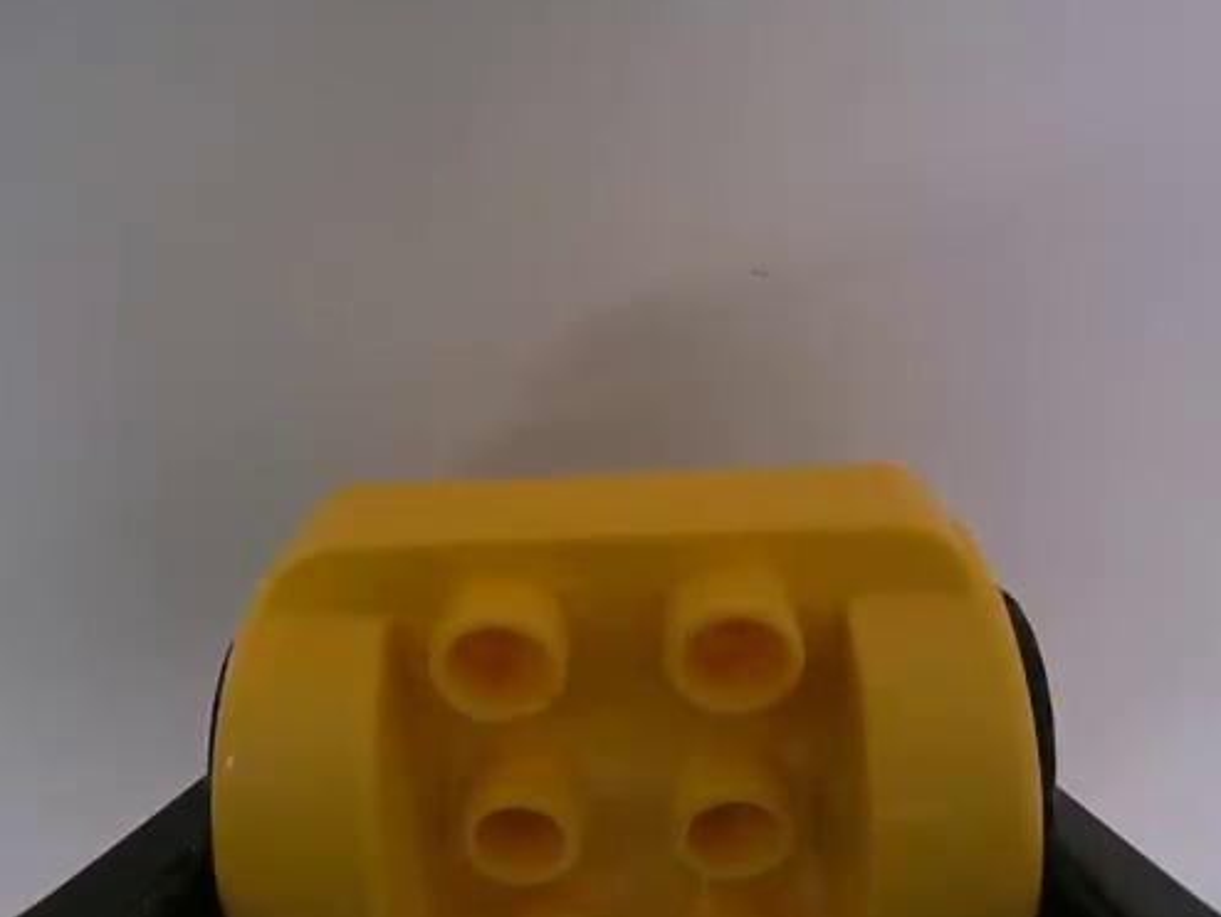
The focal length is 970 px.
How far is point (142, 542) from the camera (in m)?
0.101
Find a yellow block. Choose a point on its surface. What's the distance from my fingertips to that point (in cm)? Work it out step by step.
Where the fingertips would meet: pixel (616, 779), depth: about 9.5 cm
Yellow block: pixel (616, 745), depth: about 6.8 cm
Forward = object depth - fingertip depth = 6.8 - 9.5 = -2.7 cm
Right of the fingertips: about 0.0 cm
Down from the fingertips: about -1.2 cm
Distance = sqrt(forward^2 + right^2 + down^2) = sqrt((-2.7)^2 + 0.0^2 + (-1.2)^2) = 3.0 cm
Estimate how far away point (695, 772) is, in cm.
6.6
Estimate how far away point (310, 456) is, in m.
0.101
